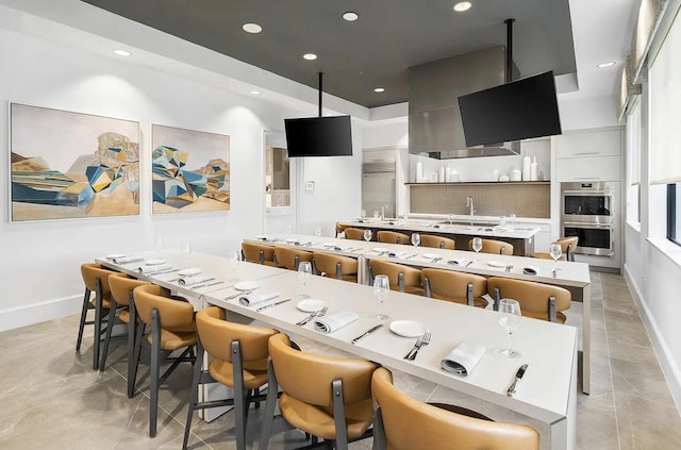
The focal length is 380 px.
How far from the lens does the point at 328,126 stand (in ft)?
17.5

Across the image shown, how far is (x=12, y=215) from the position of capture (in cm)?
366

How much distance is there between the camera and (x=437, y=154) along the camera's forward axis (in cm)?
581

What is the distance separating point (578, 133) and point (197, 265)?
20.6ft

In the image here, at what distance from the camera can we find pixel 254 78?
530 centimetres

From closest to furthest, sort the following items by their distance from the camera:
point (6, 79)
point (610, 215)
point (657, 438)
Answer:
point (657, 438)
point (6, 79)
point (610, 215)

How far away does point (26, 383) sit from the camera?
2.67m

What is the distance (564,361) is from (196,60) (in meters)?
4.78

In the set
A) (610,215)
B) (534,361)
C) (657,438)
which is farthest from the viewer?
(610,215)

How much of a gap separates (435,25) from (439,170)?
4.11 metres

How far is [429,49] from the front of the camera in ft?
15.1

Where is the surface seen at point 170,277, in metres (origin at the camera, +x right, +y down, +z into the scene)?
(-1.22, 0.37, 2.70)

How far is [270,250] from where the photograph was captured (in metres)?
4.33

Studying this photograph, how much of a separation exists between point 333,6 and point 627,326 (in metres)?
4.26

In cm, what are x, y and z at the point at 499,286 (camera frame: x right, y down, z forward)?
(111, 43, 262)

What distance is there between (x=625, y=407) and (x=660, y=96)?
239 cm

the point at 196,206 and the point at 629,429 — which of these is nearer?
the point at 629,429

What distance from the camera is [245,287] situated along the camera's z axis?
7.81 ft

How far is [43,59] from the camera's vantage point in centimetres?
384

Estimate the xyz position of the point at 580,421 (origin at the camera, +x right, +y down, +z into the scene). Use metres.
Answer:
(1.43, 1.18, 2.24)

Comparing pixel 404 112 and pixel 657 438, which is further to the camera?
pixel 404 112

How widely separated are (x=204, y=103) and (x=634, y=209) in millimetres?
6357

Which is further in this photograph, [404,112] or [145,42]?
[404,112]
